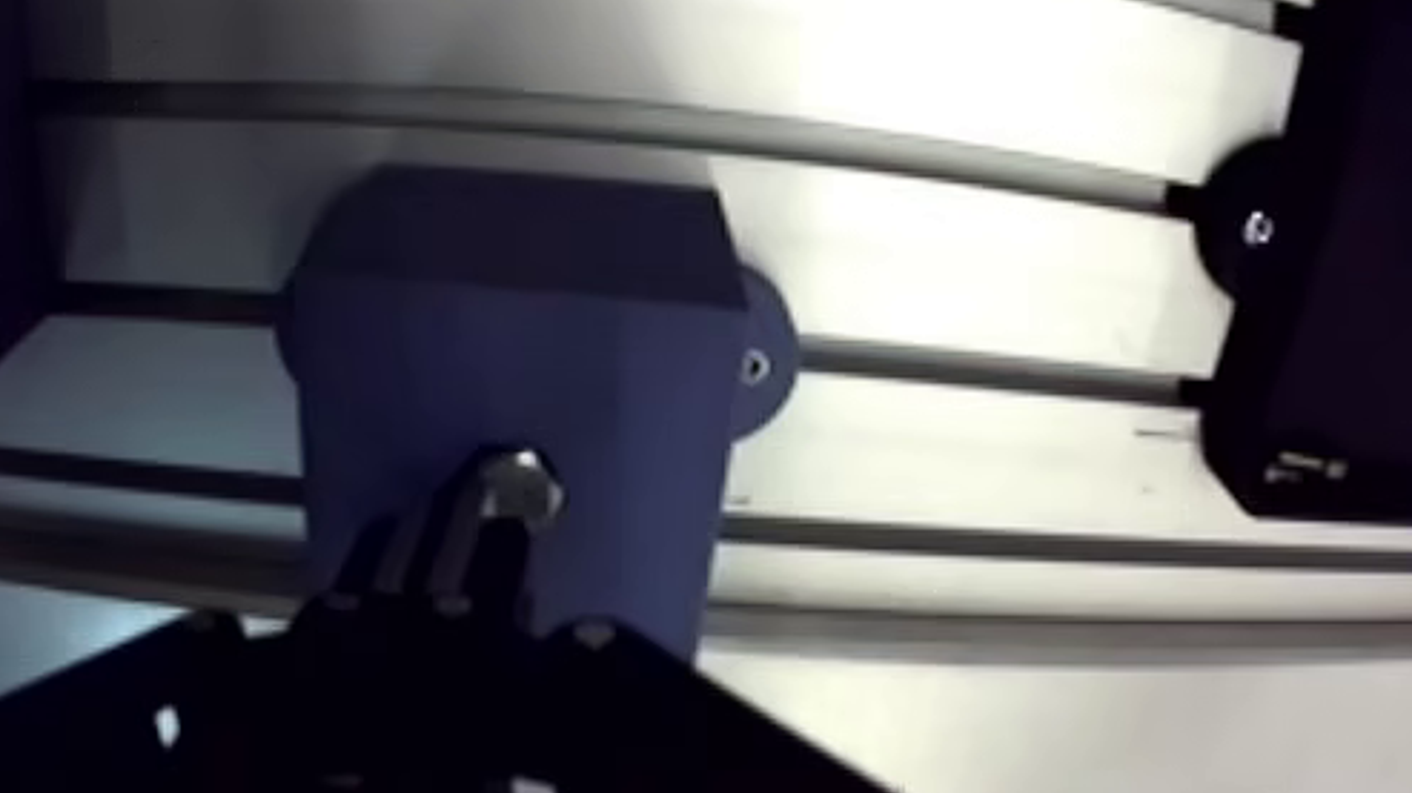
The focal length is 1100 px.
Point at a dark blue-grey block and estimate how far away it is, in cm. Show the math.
Position in the image: (516, 307)
Edge pixels: (291, 368), (728, 427)
Size in the image = sqrt((728 - 291)^2 + (427 - 368)^2) = 441 px
Real size ≈ 7.4 cm
Distance = focal length * real size / size in the image = 1100 * 7.4 / 441 = 18.5 cm
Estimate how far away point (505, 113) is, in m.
0.231
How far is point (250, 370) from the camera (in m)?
0.253
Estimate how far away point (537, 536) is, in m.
0.191
